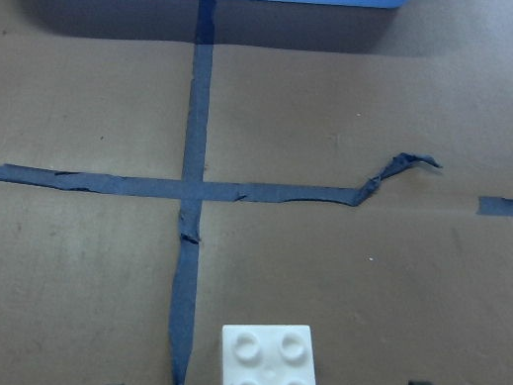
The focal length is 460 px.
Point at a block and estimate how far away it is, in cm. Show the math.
Position in the image: (269, 382)
Edge pixels: (222, 375), (313, 374)
Span in pixels = √((313 − 222)² + (375 − 374)²) = 91 px
Real span ≈ 3.1 cm
Distance = focal length × real span ÷ span in pixels = 460 × 3.1 ÷ 91 = 15.7 cm
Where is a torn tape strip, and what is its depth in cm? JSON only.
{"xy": [490, 205], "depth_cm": 21.8}
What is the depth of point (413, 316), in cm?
19.1
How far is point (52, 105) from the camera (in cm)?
23.1
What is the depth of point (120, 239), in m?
0.200
